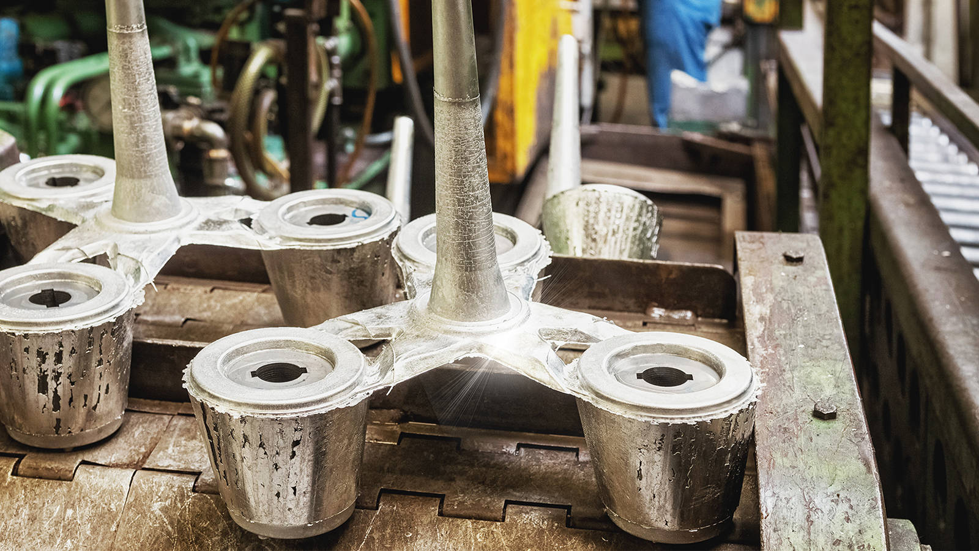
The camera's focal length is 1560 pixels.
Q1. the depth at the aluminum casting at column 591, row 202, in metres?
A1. 1.561 metres

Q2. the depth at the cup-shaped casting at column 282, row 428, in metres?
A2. 1.221 metres

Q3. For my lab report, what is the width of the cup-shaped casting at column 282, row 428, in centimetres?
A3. 13.0 centimetres

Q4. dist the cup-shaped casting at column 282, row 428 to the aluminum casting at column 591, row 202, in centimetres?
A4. 47.1 centimetres

